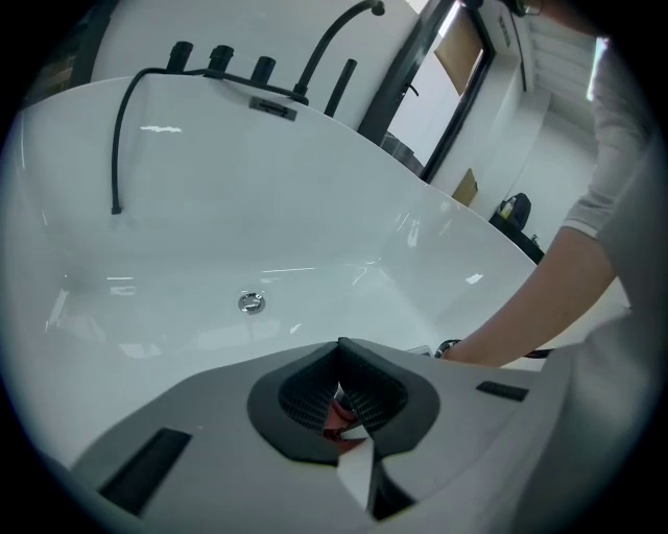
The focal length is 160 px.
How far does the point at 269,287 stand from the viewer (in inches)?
15.78

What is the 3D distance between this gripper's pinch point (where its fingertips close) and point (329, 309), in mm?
341

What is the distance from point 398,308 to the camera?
57.8 cm

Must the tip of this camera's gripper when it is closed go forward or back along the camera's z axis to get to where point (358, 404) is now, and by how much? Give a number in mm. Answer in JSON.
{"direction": "back", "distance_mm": 26}

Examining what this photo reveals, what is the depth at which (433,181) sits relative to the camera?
127.0 centimetres

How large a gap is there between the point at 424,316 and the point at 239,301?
646 mm

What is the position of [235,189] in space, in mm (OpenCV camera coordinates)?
(-212, -164, 289)

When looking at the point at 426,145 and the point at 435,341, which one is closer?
the point at 435,341

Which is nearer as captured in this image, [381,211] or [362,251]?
[381,211]

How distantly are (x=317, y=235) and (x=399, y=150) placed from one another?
1.099m

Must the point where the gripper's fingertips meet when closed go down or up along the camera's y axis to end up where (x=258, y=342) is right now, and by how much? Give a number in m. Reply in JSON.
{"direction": "down", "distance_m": 0.112}

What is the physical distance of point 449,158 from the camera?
110.7cm

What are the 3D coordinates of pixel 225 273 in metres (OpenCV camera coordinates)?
(-0.275, 0.022, 0.357)

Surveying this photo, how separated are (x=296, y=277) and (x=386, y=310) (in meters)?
0.336

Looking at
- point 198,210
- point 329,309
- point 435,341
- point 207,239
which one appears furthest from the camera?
point 435,341

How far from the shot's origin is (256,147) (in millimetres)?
266

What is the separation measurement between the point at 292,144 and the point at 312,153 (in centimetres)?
5.4

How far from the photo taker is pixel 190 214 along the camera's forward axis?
257 mm

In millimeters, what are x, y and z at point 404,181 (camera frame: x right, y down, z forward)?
(279, -329, 552)

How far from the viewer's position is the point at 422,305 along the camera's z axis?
583mm

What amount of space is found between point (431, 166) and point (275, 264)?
1.615m

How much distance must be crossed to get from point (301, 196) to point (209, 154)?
9.02 inches

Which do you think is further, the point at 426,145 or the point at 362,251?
the point at 426,145

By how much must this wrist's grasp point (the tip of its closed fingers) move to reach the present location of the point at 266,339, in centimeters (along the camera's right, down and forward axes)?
(-15.4, 10.9, 20.1)

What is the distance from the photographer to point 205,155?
21.8cm

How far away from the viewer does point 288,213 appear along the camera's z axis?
0.388 meters

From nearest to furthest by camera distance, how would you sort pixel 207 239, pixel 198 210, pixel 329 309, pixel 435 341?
pixel 198 210, pixel 207 239, pixel 329 309, pixel 435 341
